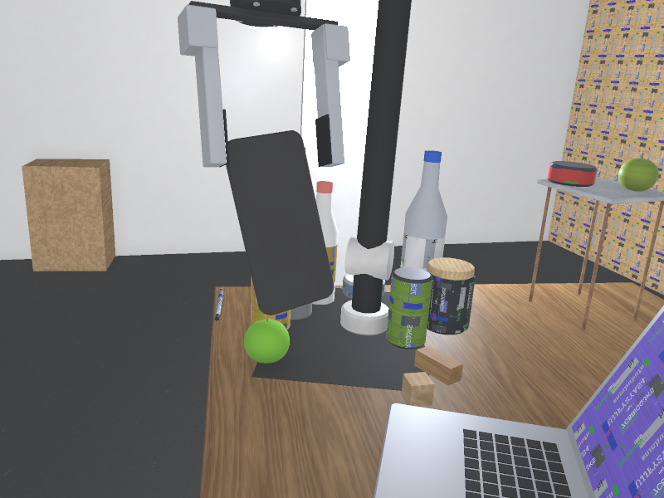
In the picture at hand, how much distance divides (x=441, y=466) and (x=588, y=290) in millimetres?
759

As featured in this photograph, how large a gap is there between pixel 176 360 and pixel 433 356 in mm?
1583

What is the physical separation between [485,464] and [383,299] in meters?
0.514

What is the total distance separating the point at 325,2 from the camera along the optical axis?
215.3cm

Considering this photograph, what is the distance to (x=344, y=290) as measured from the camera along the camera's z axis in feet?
3.746

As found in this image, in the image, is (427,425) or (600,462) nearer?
(600,462)

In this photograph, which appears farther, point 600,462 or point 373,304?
point 373,304

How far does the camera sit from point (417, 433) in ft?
2.302

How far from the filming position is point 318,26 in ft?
1.683

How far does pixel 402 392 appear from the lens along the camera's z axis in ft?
2.626

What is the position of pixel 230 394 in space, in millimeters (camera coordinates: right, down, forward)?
(-139, 199, 783)

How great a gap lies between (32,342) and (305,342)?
5.904 feet

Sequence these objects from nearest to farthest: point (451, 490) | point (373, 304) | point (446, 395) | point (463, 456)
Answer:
point (451, 490)
point (463, 456)
point (446, 395)
point (373, 304)

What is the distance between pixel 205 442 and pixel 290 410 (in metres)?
0.122

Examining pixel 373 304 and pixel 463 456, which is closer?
pixel 463 456

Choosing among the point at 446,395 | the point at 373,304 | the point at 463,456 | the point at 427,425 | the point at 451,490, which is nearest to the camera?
the point at 451,490

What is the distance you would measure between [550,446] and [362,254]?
0.406m

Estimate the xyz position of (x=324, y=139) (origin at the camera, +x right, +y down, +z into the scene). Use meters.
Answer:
(-0.007, -0.099, 0.515)

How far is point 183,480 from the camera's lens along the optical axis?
159.1 cm

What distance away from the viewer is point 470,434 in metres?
0.704

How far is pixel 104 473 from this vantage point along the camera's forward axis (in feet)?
5.259

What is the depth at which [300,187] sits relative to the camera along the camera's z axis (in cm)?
50.1

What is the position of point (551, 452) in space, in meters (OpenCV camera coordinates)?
(0.260, 0.242, 0.678)
